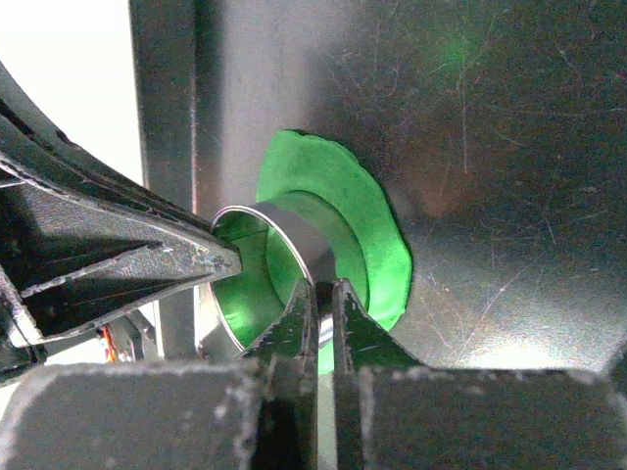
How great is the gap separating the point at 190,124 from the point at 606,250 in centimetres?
17.8

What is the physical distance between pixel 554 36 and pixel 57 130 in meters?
0.17

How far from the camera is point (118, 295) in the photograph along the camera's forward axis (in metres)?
0.17

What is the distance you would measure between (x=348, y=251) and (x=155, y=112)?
12.7 cm

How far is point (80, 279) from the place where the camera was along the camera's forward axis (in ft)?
0.54

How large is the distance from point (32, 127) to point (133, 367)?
0.501ft

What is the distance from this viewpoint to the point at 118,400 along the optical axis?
33 mm

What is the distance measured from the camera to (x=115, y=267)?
0.17m

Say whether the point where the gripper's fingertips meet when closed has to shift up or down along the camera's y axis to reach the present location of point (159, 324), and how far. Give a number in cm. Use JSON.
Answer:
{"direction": "down", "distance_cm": 4.8}

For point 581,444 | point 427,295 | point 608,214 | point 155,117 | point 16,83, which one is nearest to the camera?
point 581,444

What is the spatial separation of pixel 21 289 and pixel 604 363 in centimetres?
18.0

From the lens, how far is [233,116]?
0.585 feet

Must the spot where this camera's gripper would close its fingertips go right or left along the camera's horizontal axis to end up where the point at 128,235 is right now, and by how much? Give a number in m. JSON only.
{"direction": "left", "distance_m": 0.075}

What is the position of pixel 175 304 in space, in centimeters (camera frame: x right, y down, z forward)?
(-9.4, 4.7, 29.3)

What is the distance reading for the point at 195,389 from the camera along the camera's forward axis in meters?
0.03

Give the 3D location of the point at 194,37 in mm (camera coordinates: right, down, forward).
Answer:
(-50, -84, 180)

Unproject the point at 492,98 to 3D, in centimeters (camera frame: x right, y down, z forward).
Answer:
(4.4, -3.3, 10.1)

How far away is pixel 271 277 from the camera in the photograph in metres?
0.20

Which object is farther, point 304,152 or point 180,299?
point 180,299

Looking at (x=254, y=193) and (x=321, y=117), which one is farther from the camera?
(x=254, y=193)

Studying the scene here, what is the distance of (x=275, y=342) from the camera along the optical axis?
9.0 centimetres

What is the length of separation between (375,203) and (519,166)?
0.158ft

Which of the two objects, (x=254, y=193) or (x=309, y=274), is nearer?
(x=309, y=274)

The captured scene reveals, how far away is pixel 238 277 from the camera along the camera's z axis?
0.649ft

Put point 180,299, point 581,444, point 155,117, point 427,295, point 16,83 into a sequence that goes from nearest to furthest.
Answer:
point 581,444 → point 427,295 → point 16,83 → point 155,117 → point 180,299

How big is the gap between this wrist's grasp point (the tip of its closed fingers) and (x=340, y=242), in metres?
0.02

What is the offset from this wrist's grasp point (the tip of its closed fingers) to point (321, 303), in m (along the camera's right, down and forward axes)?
(-0.003, 0.001, -0.033)
